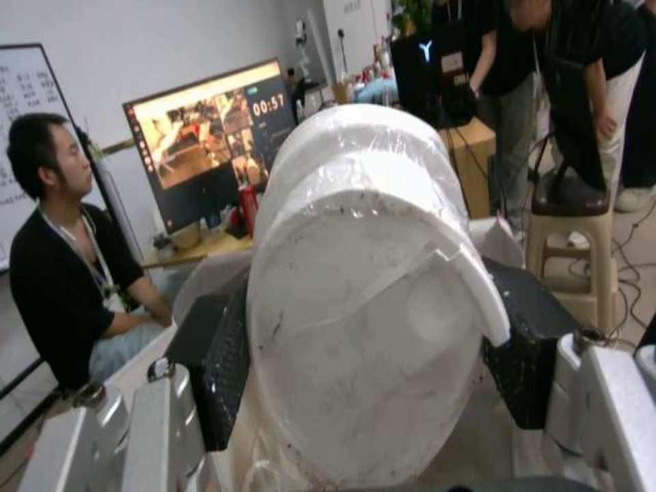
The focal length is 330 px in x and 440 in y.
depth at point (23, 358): 209 centimetres
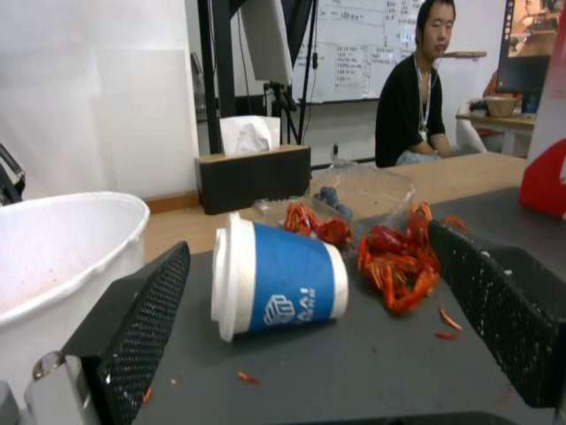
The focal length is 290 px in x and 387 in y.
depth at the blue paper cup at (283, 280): 25 centimetres
